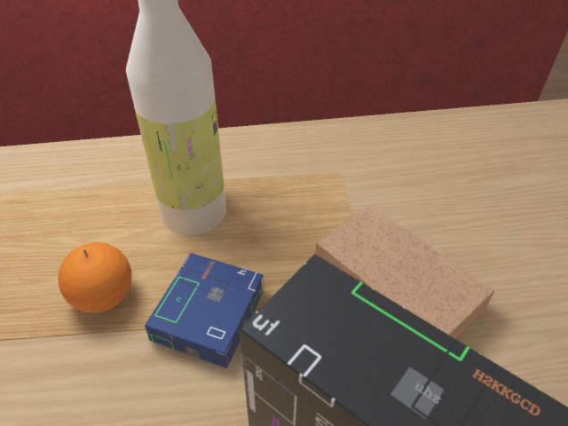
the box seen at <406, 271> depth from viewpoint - 0.49 m.
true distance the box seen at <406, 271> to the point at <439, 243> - 0.09 m.
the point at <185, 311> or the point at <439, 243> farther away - The point at <439, 243>.
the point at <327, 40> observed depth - 0.89 m.
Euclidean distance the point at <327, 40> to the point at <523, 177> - 0.42 m.
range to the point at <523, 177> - 0.63 m.
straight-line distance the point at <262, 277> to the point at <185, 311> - 0.08 m.
